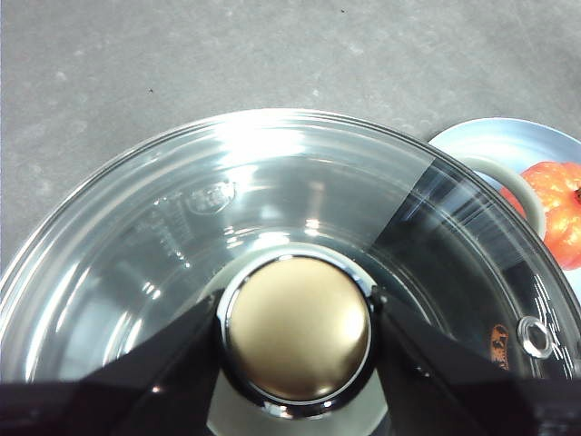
Estimate the round knob's real width, not how big it looks in the image.
[a] 367 mm [b] 171 mm [c] 80 mm [d] 37 mm
Answer:
[d]
Tell me how far into the scene the lid at (224, 190) sits, measured from the camera.
[a] 1768 mm [b] 431 mm [c] 873 mm [d] 213 mm
Answer:
[d]
Along the viewing direction, how far away is the round knob?
[a] 26 mm [b] 53 mm [c] 108 mm [d] 218 mm
Answer:
[c]
Let me know the depth of the plate.
[a] 375 mm [b] 261 mm [c] 539 mm [d] 774 mm
Answer:
[a]
